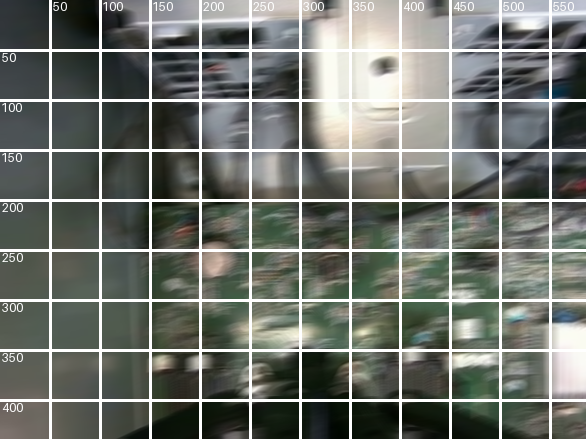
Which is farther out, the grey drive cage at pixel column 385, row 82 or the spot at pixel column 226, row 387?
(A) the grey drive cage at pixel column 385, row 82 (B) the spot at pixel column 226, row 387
(B)

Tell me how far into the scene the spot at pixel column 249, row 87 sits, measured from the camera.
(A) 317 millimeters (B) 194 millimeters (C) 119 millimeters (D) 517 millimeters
(B)

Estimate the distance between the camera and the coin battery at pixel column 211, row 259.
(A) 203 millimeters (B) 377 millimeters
(A)

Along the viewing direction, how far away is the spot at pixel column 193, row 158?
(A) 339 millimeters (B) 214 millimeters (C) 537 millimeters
(B)

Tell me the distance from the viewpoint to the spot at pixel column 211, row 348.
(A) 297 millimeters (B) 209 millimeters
(B)

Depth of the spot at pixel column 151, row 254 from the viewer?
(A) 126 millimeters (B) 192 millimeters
(B)

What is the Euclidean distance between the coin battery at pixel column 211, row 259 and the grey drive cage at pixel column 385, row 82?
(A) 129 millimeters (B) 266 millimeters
(A)

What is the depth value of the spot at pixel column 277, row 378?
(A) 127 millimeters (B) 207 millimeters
(B)

